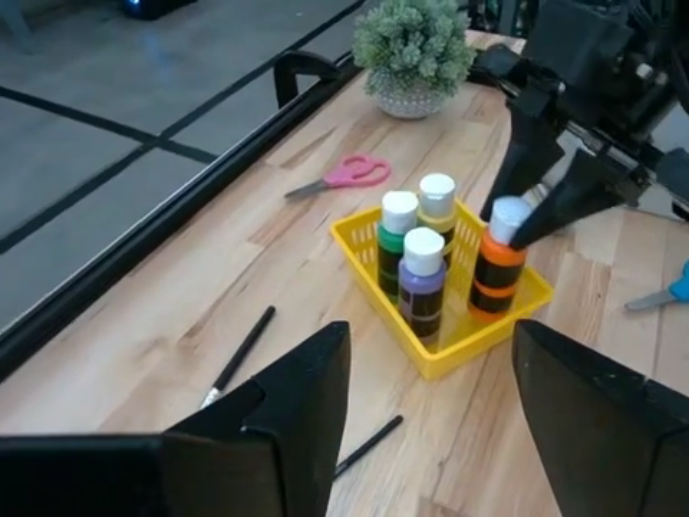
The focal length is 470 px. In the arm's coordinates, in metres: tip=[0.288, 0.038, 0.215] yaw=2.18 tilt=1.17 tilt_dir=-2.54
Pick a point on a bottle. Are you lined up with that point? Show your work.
Bottle: pixel (500, 260)
Going straight down, the gripper lands: below the image
Gap right in the image ≈ 0.061 m
Gap up in the image ≈ 0.162 m
Image right, in the arm's axes = (cos(yaw), sin(yaw)) = (cos(2.18), sin(2.18)) = (-0.572, 0.820)
Image up, in the arm's axes = (-sin(yaw), cos(yaw)) = (-0.820, -0.572)
Move = gap right × image right + gap up × image up = 0.061 × (-0.572, 0.820) + 0.162 × (-0.820, -0.572) = (-0.168, -0.043) m
New position = tip + move = (0.288, 0.038) + (-0.168, -0.043) = (0.120, -0.005) m
Length of the move = √((-0.168)² + (-0.043)²) = 0.173 m
Lined up (within 0.02 m)? 0.173 ≥ 0.02, so no
